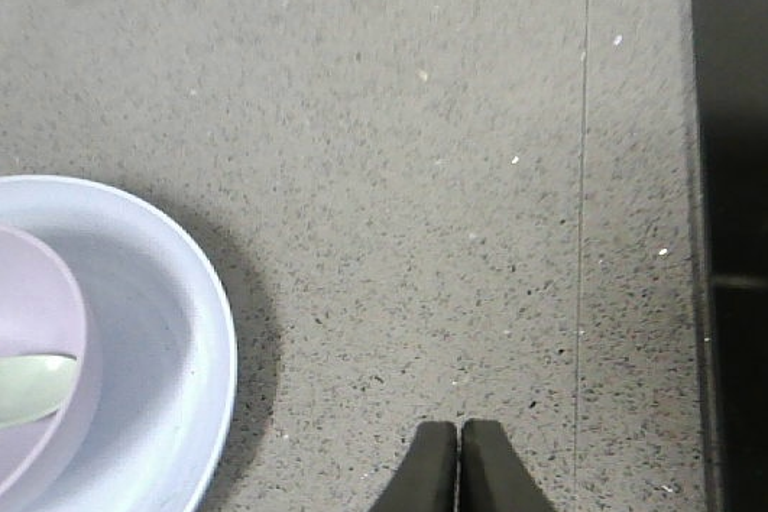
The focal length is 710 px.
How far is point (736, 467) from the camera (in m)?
0.293
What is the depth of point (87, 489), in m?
0.294
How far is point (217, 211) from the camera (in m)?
0.366
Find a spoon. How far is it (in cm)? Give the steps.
Location: (35, 382)
Edge pixels: (37, 355), (37, 418)
Apparent size = 418 - 355 = 63 px
Actual size ≈ 2.7 cm
Distance from the camera = focal length * actual size / apparent size = 710 * 2.7 / 63 = 30.4 cm
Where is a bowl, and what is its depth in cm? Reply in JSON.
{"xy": [45, 317], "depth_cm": 31.4}
